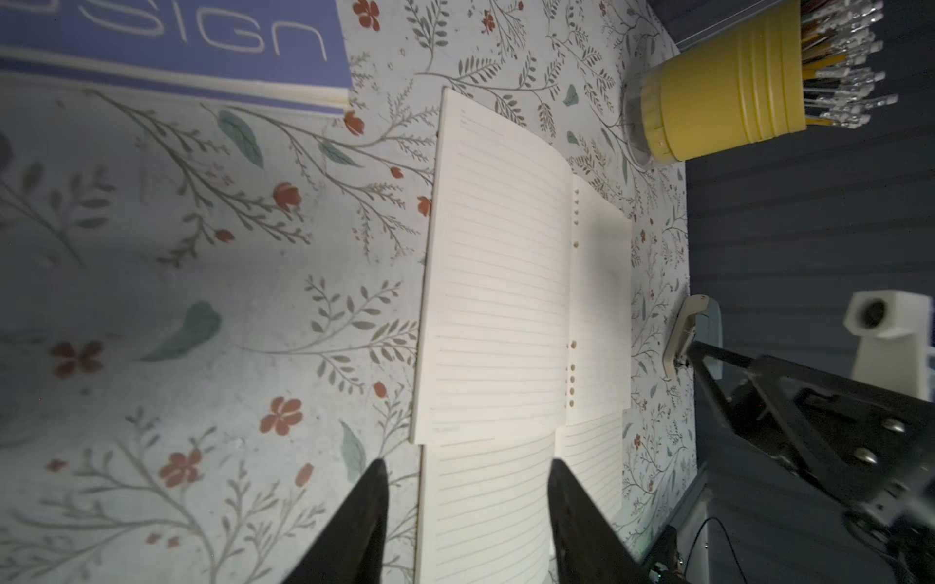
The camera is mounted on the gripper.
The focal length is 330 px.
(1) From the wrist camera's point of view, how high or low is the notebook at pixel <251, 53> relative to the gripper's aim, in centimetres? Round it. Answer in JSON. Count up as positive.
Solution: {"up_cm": 11}
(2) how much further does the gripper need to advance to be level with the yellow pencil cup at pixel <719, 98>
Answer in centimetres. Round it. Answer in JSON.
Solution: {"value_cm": 32}
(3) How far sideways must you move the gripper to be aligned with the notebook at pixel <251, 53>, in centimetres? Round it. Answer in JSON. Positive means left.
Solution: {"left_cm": 8}
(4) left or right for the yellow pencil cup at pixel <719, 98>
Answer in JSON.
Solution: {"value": "right"}
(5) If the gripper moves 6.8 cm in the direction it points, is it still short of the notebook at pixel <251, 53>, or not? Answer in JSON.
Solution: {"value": true}
